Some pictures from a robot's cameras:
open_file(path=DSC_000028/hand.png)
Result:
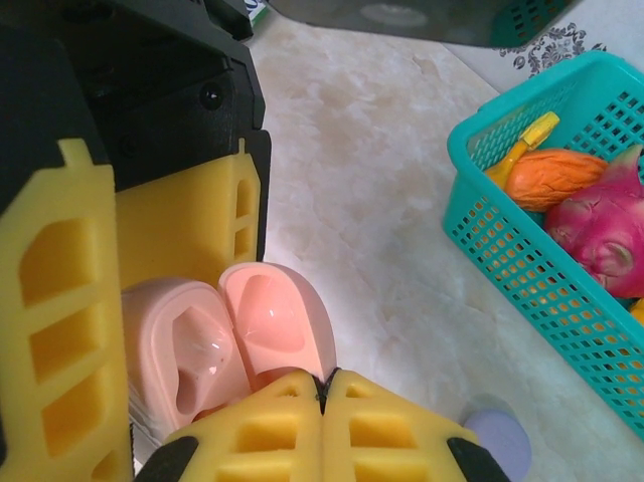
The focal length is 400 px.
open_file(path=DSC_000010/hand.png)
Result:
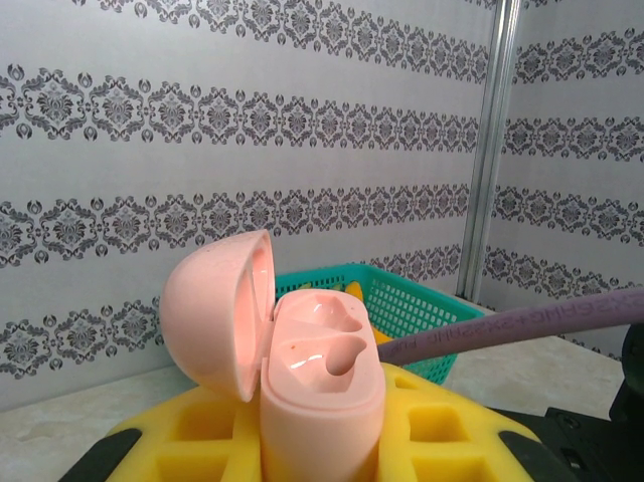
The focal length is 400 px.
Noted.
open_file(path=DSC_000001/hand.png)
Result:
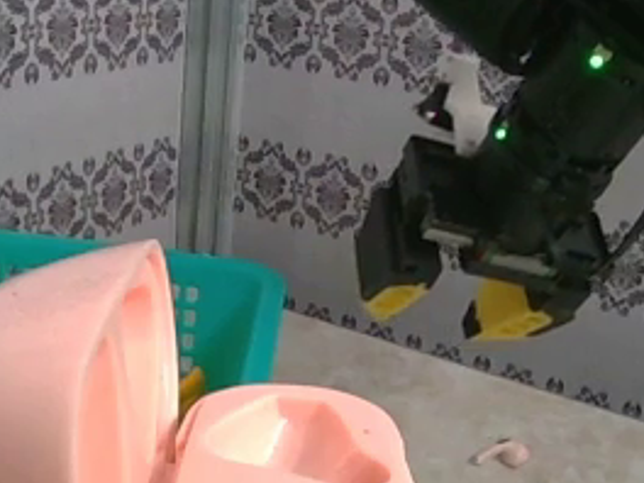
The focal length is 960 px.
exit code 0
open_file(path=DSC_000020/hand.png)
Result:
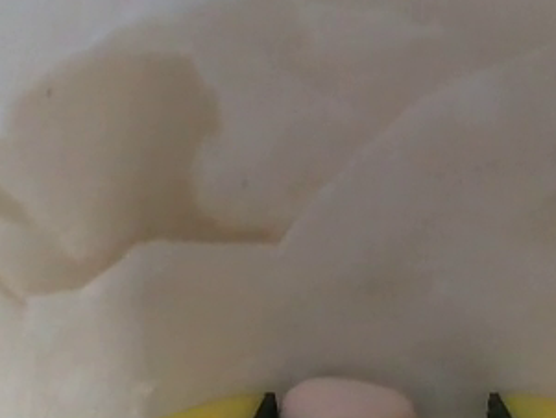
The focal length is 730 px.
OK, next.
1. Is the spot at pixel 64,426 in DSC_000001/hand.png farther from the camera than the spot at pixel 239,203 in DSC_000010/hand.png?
no
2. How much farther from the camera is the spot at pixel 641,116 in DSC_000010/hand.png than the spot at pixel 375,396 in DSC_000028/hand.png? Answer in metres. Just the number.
0.544
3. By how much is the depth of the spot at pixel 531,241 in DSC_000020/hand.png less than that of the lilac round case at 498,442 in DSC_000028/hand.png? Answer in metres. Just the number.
0.190
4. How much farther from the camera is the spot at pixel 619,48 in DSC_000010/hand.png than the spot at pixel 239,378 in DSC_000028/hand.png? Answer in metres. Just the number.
0.547
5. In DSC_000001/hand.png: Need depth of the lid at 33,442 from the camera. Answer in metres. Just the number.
0.060
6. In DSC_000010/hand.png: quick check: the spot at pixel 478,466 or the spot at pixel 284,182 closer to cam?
spot at pixel 478,466
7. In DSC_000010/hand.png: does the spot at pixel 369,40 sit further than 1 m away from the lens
no
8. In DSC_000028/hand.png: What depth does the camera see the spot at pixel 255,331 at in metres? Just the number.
0.088
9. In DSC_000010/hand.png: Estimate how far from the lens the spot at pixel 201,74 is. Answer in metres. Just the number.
0.488
